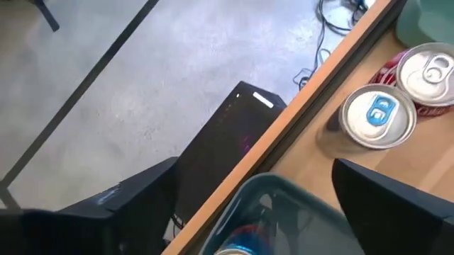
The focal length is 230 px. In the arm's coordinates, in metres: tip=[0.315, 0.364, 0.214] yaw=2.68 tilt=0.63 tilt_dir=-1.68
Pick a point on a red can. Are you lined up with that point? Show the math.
Red can: pixel (429, 71)
Spot straight below the gripper: (271, 177)
Offset right in the picture ≈ 0.134 m
Offset up in the picture ≈ 0.083 m
Picture right, in the arm's axes = (cos(yaw), sin(yaw)) = (cos(2.68), sin(2.68)) = (-0.895, 0.445)
Picture up, in the arm's axes = (-sin(yaw), cos(yaw)) = (-0.445, -0.895)
Move = offset right × picture right + offset up × picture up = 0.134 × (-0.895, 0.445) + 0.083 × (-0.445, -0.895) = (-0.157, -0.015) m
Goal = tip + move = (0.315, 0.364) + (-0.157, -0.015) = (0.158, 0.349) m
Length of the move = √((-0.157)² + (-0.015)²) = 0.158 m
Lined up (within 0.02 m)? 0.158 ≥ 0.02, so no
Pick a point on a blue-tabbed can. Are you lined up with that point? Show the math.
Blue-tabbed can: pixel (378, 115)
Spot straight below the gripper: (271, 177)
Offset right in the picture ≈ 0.089 m
Offset up in the picture ≈ 0.046 m
Picture right, in the arm's axes = (cos(yaw), sin(yaw)) = (cos(2.68), sin(2.68)) = (-0.895, 0.445)
Picture up, in the arm's axes = (-sin(yaw), cos(yaw)) = (-0.445, -0.895)
Move = offset right × picture right + offset up × picture up = 0.089 × (-0.895, 0.445) + 0.046 × (-0.445, -0.895) = (-0.100, -0.002) m
Goal = tip + move = (0.315, 0.364) + (-0.100, -0.002) = (0.215, 0.362) m
Length of the move = √((-0.100)² + (-0.002)²) = 0.100 m
Lined up (within 0.02 m)? 0.100 ≥ 0.02, so no
